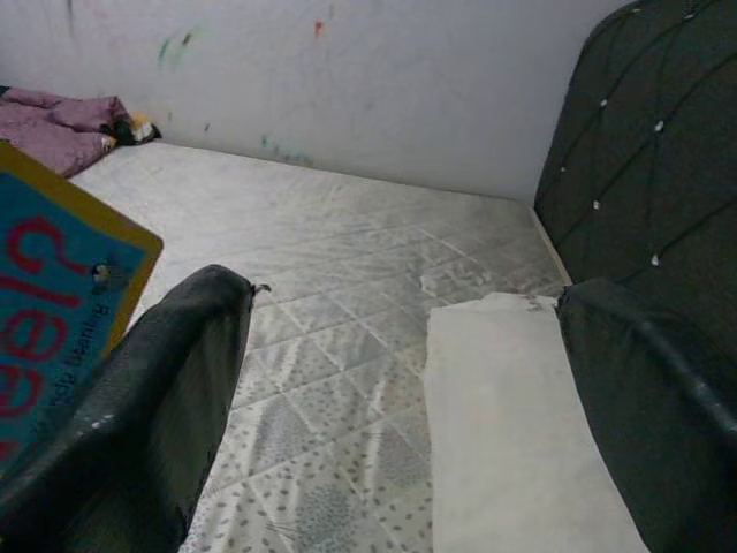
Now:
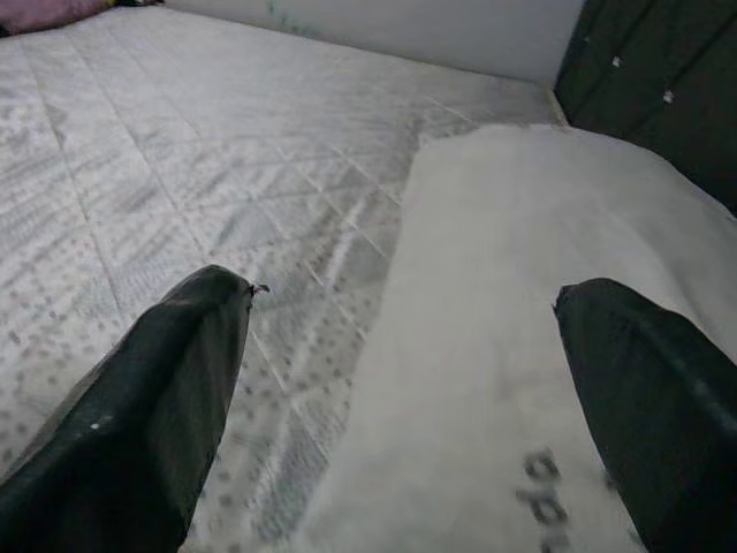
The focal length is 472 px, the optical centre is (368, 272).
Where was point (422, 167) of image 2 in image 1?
[440, 347]
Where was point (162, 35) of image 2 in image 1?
[163, 178]
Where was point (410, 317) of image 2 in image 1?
out of view
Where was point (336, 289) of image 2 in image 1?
[377, 502]
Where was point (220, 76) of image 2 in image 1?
[225, 226]
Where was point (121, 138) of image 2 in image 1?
hidden
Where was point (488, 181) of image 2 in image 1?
[521, 406]
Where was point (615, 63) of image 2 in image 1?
[596, 207]
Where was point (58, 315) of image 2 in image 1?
out of view
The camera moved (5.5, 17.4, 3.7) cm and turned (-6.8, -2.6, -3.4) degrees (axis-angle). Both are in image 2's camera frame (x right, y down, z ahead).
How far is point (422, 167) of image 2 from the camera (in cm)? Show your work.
In image 1: (440, 347)
Lens distortion: small
Without the rotation = (440, 347) rotated by (6.8, 2.6, 3.4) degrees = (458, 295)
Disparity in y = 295 - 167 = 128 px
Pixels from centre = 295 - 272 = 23 px
Depth = (focal length · move down - pixels from centre · move ahead) / disparity = (472 · 17.4 - 23 · 3.7) / 128 = (8212.8 - 85.1) / 128 = 8127.7 / 128 = 63.5 cm
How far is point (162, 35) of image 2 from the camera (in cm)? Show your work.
In image 1: (163, 178)
Lens distortion: small
Without the rotation = (163, 178) rotated by (6.8, 2.6, 3.4) degrees = (189, 109)
Disparity in y = 109 - 35 = 74 px
Pixels from centre = 109 - 272 = -163 px
Depth = (focal length · move down - pixels from centre · move ahead) / disparity = (472 · 17.4 - (-163) · 3.7) / 74 = (8212.8 - (-603.1)) / 74 = 8815.9 / 74 = 119.1 cm
